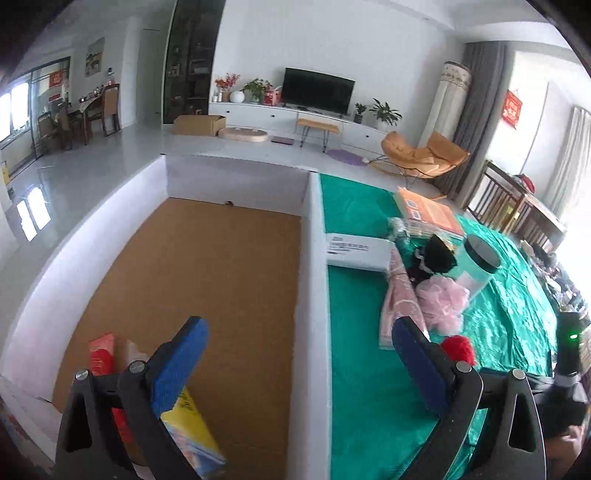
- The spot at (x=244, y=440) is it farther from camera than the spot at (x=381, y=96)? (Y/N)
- N
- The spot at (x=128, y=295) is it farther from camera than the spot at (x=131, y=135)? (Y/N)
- N
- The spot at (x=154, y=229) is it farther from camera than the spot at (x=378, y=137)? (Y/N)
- N
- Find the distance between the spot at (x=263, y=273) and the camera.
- 33.1 centimeters
